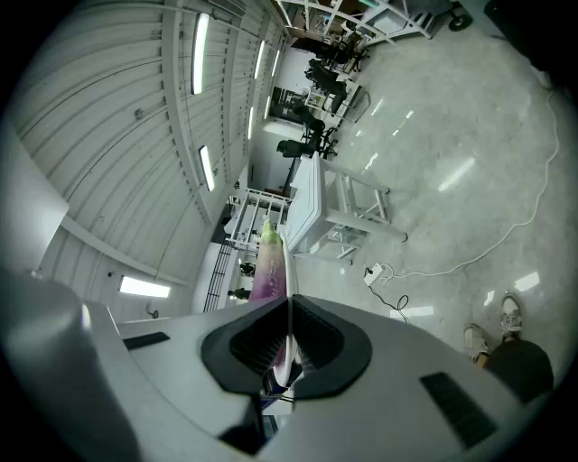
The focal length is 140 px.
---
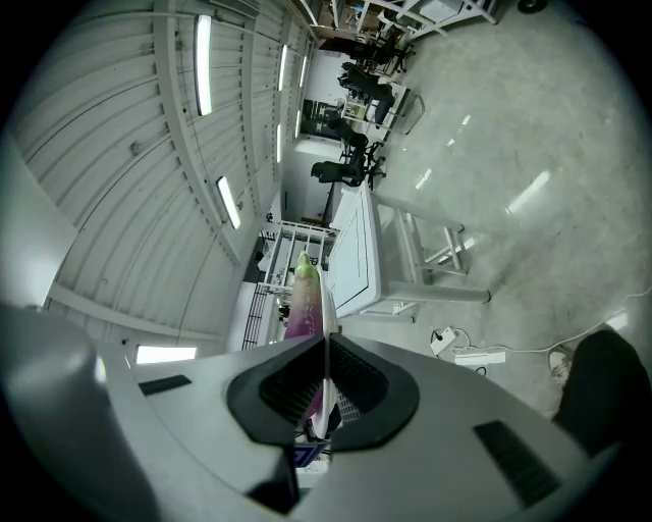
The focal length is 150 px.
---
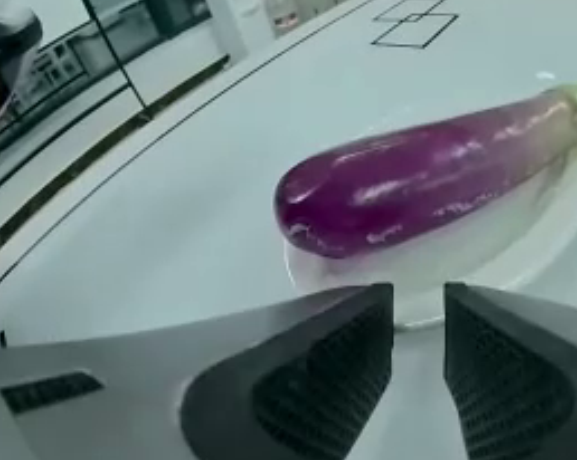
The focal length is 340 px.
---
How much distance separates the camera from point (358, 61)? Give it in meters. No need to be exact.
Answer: about 0.3m
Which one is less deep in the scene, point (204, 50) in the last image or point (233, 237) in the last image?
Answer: point (233, 237) in the last image
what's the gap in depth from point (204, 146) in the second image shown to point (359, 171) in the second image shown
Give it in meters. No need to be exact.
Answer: about 1.1m
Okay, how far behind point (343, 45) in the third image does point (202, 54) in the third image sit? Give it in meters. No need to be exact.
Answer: about 2.2m
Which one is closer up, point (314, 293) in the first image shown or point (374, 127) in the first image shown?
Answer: point (374, 127) in the first image shown
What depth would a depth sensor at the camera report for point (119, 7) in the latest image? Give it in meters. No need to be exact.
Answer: about 2.2m
